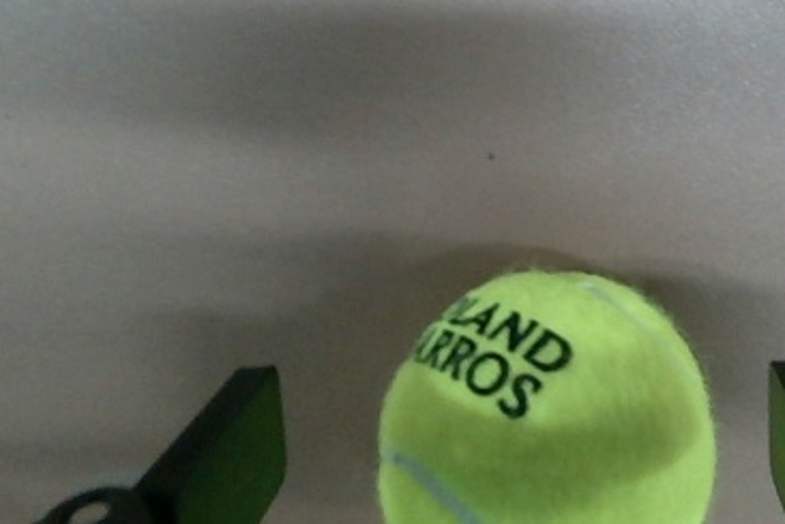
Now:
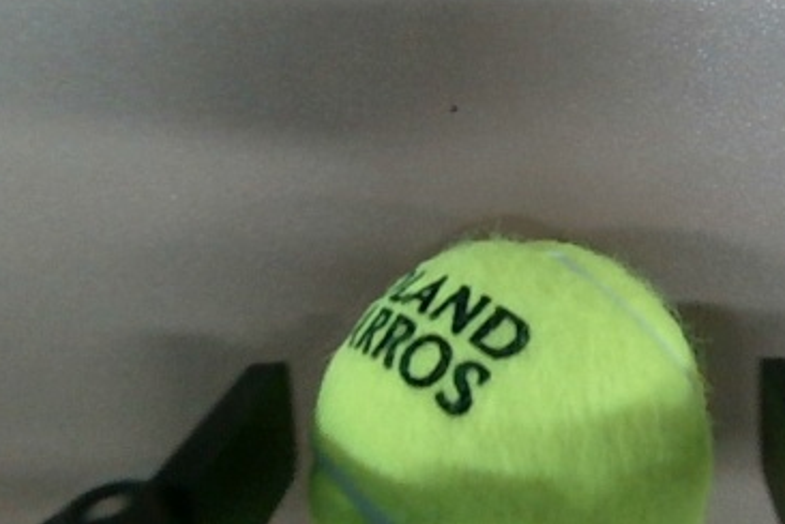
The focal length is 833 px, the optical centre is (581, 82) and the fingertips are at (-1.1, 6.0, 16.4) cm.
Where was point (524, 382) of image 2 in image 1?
[569, 390]
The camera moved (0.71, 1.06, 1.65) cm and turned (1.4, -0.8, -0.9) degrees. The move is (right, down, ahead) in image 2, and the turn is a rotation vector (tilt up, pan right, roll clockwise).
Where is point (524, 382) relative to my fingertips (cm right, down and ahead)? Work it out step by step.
In image 1: (569, 390)
Lens distortion: small
Without the rotation = (569, 390) rotated by (-1.4, 0.8, 0.9) degrees = (576, 413)
Parallax in x = 576 - 524 = 52 px
Pixels from centre = 576 - 581 = -5 px
Depth = (focal length · move right - pixels from centre · move ahead) / parallax = (833 · 0.71 - (-5) · 1.65) / 52 = (591.43 - (-8.25)) / 52 = 599.68 / 52 = 11.5 cm
Right of the camera = (x - centre x) · depth / focal length = (524 - 581) · 11.5 / 833 = -0.8 cm
Down from the camera = (y - centre y) · depth / focal length = (382 - 82) · 11.5 / 833 = 4.1 cm
Offset = (right, down, depth) - fingertips = (-0.8, 4.1, 11.5) - (-1.1, 6.0, 16.4) = (0.3, -1.9, -4.9) cm
Between the fingers? no
